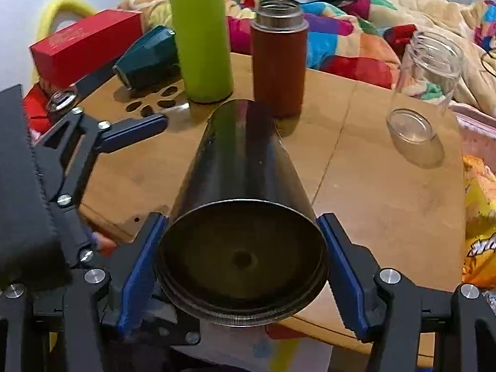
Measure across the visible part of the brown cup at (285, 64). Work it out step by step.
True size ≈ 5.7 cm
Endpoints: (252, 63), (306, 65)
Apparent size = √((306 - 252)² + (65 - 63)²) = 54 px
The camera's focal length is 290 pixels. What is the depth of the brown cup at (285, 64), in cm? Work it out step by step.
Depth = focal length × true size / apparent size = 290 × 5.7 / 54 = 30.6 cm
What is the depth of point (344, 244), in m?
0.090
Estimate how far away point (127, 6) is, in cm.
73.9
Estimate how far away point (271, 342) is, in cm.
30.5
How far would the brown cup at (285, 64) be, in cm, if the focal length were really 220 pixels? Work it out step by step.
Depth = focal length × true size / apparent size = 220 × 5.7 / 54 = 23.2 cm
